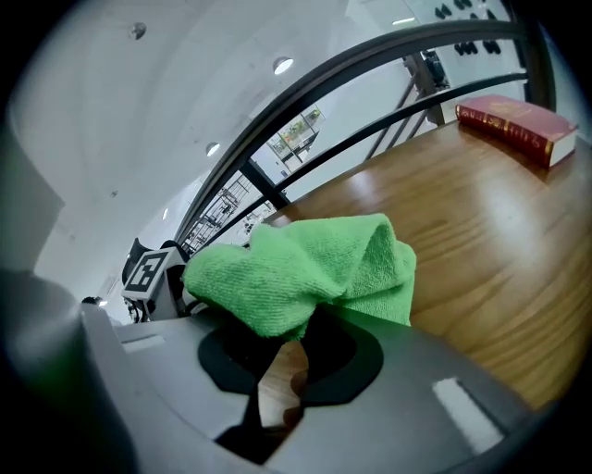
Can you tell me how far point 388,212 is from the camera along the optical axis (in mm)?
206

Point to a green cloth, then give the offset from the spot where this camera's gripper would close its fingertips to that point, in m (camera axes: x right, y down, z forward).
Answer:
(305, 270), offset (0.011, -0.031, -0.030)

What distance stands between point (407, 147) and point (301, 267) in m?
0.398

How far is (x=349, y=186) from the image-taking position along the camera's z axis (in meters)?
0.323

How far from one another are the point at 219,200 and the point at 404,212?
522.8 cm

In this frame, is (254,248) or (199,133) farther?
(199,133)

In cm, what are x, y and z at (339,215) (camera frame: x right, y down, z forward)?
(8.8, -3.5, 28.2)

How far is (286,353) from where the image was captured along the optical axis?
0.517 feet

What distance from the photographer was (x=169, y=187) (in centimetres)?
355.9

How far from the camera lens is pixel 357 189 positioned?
0.966ft

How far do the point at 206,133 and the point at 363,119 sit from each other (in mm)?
4711

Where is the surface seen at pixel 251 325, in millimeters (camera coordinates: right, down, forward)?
(-24, 49, 64)

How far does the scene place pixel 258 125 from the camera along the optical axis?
0.362 m

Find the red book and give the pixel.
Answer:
(516, 123)

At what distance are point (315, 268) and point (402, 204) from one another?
8.15 inches

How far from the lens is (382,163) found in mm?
291

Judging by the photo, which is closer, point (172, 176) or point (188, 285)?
point (188, 285)

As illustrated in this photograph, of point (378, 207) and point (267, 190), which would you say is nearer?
point (378, 207)

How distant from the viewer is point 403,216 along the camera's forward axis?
0.182 m
